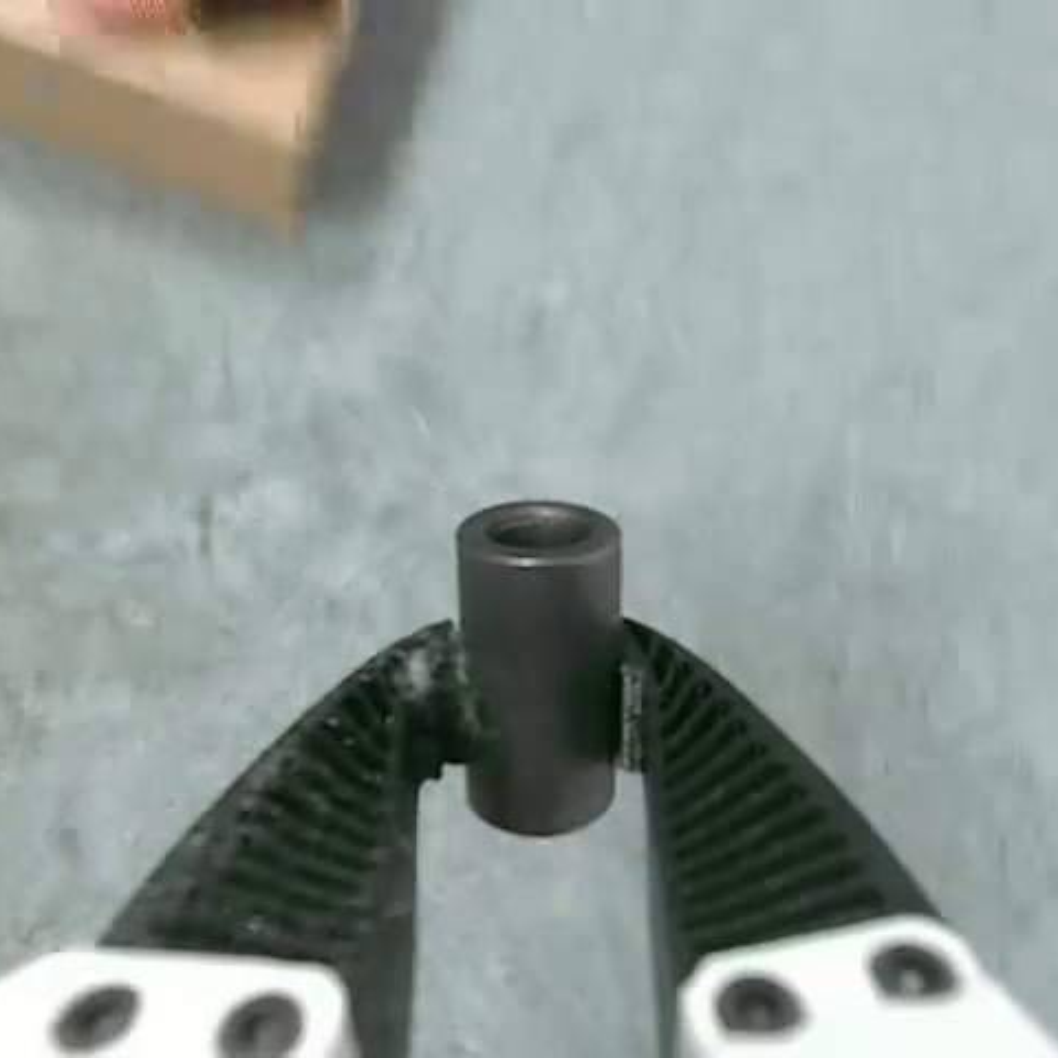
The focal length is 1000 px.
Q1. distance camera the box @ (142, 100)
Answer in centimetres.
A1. Approx. 22.6 cm.

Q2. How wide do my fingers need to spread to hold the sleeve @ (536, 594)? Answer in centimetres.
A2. Approx. 1.7 cm.

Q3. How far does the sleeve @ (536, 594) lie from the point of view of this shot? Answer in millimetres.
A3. Approx. 106 mm.

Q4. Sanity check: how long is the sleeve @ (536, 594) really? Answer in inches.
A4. Approx. 1.5 in.

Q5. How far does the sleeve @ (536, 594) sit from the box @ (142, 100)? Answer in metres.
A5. Approx. 0.185 m.

